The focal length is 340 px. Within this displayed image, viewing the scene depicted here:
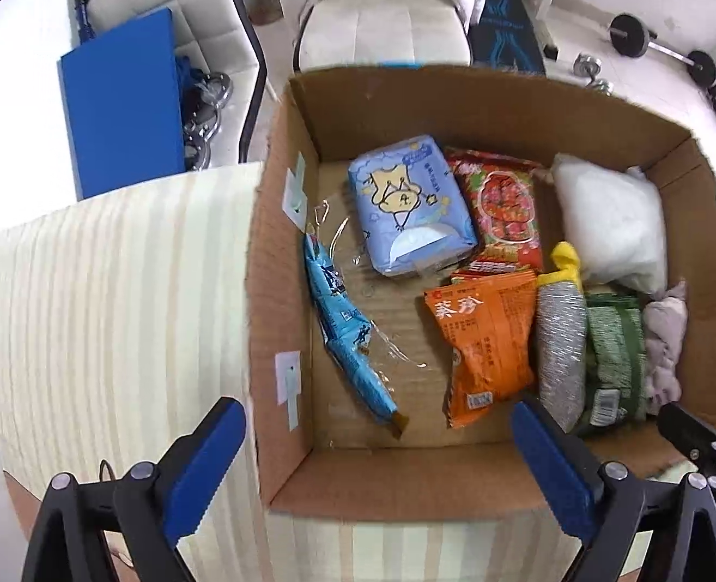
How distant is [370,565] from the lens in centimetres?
22.8

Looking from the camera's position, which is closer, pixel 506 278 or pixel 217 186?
pixel 506 278

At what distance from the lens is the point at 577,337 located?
192 millimetres

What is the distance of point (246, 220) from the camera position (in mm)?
281

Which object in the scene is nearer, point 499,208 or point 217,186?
point 499,208

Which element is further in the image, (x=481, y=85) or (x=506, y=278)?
(x=506, y=278)

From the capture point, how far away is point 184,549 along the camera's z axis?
0.247m

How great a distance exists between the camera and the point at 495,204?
224 mm

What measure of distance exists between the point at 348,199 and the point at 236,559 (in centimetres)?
36.4

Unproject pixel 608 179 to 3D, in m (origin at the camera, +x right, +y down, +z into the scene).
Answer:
(0.194, -0.090, 0.197)

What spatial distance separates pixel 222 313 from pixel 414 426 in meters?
0.182

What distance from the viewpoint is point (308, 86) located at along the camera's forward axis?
18.6cm

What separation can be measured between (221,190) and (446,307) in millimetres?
226

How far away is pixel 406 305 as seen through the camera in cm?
24.8

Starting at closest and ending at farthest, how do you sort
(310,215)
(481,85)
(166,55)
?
(481,85) < (310,215) < (166,55)

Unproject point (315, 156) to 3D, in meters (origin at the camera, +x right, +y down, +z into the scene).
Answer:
(-0.035, -0.110, 0.257)

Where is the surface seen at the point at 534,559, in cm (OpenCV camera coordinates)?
(17.0, 26.3, 21.4)

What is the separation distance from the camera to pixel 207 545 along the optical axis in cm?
24.6

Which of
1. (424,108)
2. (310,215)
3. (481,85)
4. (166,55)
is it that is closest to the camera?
(481,85)

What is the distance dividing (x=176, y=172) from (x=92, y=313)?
16.10 inches

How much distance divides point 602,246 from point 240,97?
0.779 m

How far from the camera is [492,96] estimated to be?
0.183m

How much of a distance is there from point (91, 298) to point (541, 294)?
0.437 m
